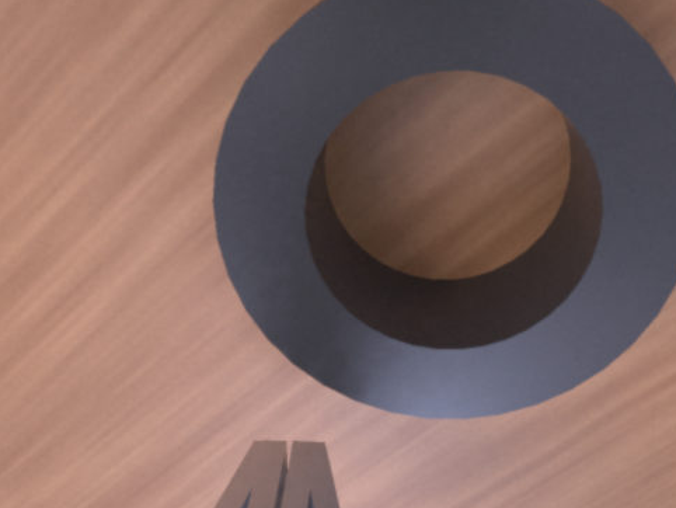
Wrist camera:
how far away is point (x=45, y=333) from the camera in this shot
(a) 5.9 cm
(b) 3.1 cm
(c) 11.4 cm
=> (c)
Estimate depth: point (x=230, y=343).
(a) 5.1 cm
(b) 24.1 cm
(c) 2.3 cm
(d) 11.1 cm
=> (d)
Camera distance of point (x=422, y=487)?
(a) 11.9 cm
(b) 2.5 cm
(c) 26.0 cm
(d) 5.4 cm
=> (a)
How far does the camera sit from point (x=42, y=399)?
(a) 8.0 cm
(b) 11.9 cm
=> (b)
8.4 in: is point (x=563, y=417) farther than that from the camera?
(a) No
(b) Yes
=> (a)
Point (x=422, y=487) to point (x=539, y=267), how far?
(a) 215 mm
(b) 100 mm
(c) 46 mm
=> (c)
